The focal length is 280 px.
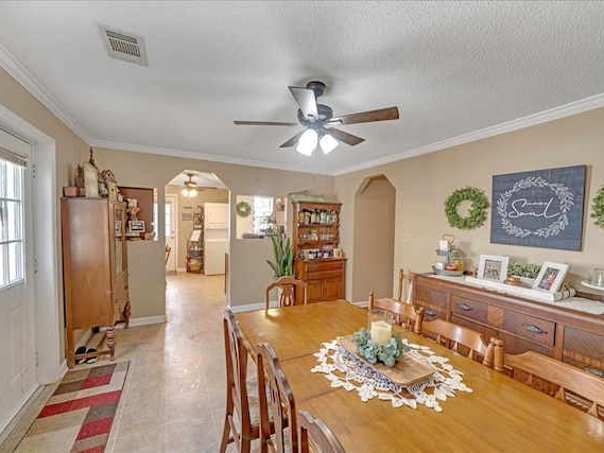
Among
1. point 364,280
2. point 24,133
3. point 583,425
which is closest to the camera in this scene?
point 583,425

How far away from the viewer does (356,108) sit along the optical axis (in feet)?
7.58

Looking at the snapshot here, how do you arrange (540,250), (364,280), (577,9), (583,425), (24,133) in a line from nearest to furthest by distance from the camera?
(583,425) < (577,9) < (24,133) < (540,250) < (364,280)

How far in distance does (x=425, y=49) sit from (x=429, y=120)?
117 cm

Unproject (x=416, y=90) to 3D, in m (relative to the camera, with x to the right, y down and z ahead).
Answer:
(0.83, -0.98, 2.01)

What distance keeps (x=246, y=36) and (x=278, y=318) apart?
5.78 ft

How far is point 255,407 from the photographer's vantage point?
5.22 feet

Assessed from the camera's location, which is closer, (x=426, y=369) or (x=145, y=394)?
(x=426, y=369)

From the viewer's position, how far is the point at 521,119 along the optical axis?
97.0 inches

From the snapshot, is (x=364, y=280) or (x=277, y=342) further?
(x=364, y=280)

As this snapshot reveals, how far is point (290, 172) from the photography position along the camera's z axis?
472 centimetres

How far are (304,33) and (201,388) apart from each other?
272cm

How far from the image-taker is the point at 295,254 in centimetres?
462

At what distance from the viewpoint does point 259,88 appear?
77.9 inches

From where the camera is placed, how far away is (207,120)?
2639 millimetres

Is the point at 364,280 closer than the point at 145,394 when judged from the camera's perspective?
No

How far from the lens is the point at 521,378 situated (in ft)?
6.74

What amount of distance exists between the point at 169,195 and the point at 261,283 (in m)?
4.36

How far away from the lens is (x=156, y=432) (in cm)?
189

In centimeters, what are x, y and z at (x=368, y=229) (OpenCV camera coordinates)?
(117, 6, 485)

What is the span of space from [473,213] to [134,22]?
3.12m

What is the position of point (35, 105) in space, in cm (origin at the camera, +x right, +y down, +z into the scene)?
(-199, -90, 207)

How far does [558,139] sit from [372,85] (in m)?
1.69
